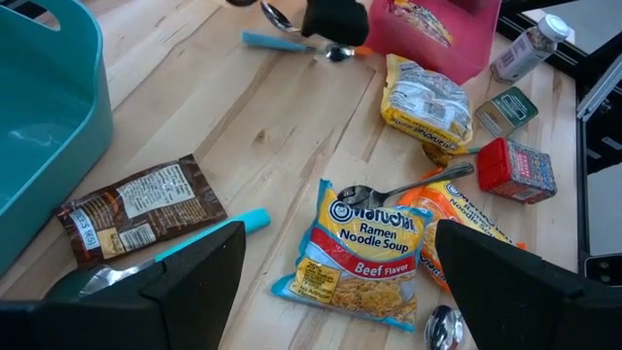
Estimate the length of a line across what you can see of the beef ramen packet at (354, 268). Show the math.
Real size ~ 9.7 cm
Edges: (342, 310), (372, 209)
Size in pixels = sqrt((372 - 342)**2 + (310 - 209)**2) = 105 px
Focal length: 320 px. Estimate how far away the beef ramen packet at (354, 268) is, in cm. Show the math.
Distance from the camera = focal length * real size / size in pixels = 320 * 9.7 / 105 = 29.6 cm
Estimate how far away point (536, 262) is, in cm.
7.2
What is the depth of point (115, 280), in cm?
25.2
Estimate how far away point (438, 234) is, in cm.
10.5
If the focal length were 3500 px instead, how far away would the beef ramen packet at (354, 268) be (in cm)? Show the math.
Distance from the camera = focal length * real size / size in pixels = 3500 * 9.7 / 105 = 323.3 cm
